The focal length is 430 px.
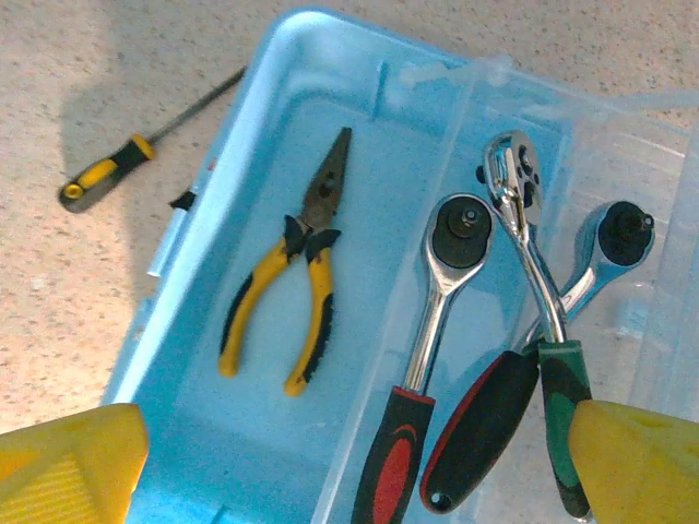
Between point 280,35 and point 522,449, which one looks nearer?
point 280,35

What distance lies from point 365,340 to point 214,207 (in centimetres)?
11.1

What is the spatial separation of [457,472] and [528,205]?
107 millimetres

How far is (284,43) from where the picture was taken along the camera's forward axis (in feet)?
0.69

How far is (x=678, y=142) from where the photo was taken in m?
0.28

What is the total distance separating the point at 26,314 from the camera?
0.810ft

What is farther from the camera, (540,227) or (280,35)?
(280,35)

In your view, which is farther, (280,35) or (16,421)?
(16,421)

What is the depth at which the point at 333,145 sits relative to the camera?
0.864 feet

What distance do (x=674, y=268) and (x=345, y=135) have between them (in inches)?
8.82

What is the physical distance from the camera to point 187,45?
278 mm

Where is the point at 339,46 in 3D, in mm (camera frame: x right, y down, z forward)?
(-6, -114, 220)

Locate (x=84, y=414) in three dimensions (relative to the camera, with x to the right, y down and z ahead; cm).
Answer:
(-5.3, 2.9, 8.4)

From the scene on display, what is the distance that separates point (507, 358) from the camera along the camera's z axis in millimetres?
170

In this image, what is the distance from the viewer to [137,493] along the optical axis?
0.751 feet

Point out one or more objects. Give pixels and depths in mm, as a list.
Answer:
- case (273, 67): 211 mm
- pliers (320, 286): 243 mm

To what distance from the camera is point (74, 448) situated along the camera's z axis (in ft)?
0.23

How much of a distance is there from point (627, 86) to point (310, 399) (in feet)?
0.96
